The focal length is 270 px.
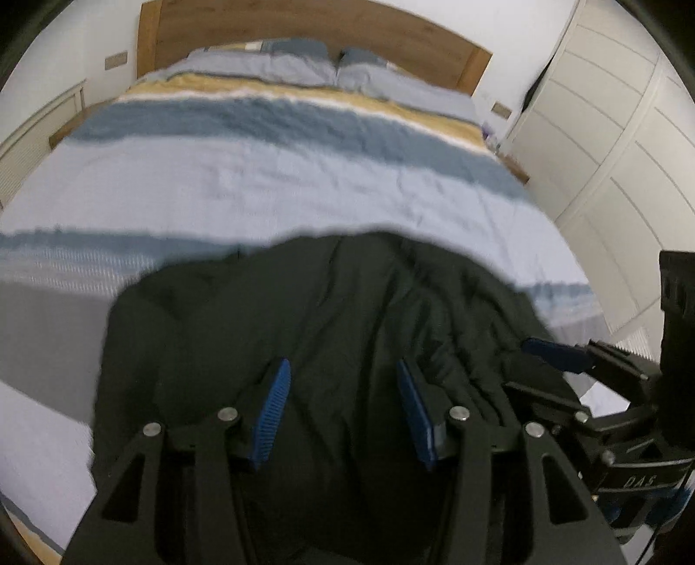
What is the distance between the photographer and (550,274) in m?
0.514

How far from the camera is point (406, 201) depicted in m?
0.480

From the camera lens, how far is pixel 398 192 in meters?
0.492

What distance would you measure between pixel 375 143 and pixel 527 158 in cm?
143.4

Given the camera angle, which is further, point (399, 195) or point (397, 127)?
point (397, 127)

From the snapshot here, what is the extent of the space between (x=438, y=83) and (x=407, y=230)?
4.215 feet

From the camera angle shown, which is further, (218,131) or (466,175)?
(466,175)

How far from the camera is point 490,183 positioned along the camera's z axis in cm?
69.7

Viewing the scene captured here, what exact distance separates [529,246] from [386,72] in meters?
0.921

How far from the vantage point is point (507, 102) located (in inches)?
46.40

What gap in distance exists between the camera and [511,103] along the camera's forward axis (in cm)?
118.0

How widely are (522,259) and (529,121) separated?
61.40 inches

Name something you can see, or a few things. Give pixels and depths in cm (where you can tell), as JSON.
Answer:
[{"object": "large black padded garment", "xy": [329, 322]}, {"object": "bed", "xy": [278, 174], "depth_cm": 42.8}]

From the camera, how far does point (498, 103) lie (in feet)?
3.914

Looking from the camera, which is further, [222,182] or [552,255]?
[552,255]

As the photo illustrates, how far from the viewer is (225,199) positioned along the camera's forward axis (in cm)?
36.7

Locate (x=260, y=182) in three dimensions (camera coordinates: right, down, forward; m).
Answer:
(-0.138, -0.184, 0.405)

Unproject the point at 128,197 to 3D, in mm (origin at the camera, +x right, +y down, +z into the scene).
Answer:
(-362, -161, 321)
